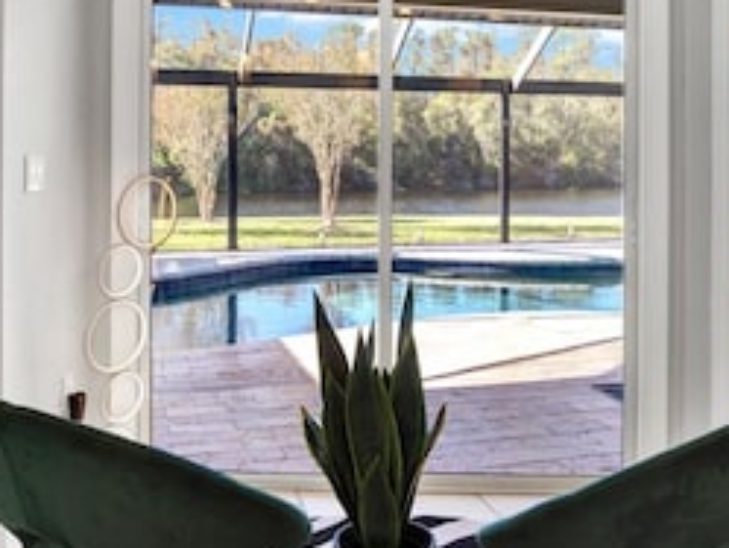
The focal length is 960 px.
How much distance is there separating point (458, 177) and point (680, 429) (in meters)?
1.21

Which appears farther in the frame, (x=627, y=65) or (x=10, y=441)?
(x=627, y=65)

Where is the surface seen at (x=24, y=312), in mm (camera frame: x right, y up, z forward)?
(-1066, -110, 3071)

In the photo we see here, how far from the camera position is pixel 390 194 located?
357 centimetres

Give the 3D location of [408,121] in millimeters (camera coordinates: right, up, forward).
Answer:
(165, 575, 3548)

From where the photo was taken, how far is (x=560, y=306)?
12.0 ft

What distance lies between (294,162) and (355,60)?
449 mm

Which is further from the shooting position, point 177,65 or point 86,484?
point 177,65

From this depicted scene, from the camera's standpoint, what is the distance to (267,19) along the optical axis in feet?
11.6

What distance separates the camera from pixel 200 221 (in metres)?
3.64

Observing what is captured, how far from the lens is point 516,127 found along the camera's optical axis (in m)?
3.54

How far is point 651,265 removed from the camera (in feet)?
11.3

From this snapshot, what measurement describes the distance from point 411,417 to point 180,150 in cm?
222

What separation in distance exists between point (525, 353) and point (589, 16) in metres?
1.29

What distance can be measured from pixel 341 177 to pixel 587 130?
934mm

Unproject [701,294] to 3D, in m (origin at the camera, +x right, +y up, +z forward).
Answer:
(1.20, -0.06, 3.44)

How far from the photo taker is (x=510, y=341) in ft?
12.2

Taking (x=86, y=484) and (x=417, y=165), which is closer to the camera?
(x=86, y=484)

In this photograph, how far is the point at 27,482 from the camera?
176 centimetres

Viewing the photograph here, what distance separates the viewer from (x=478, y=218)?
3.60 metres

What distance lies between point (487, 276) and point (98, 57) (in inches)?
66.0
